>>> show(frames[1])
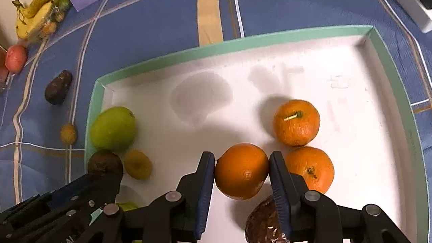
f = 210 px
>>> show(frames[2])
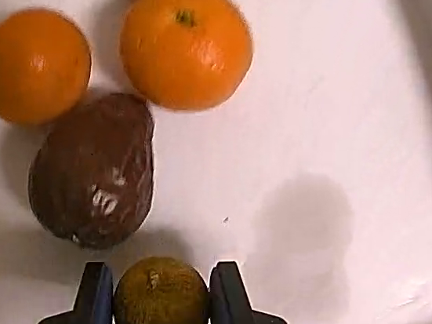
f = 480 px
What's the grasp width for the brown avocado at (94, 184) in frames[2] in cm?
3.3 cm.
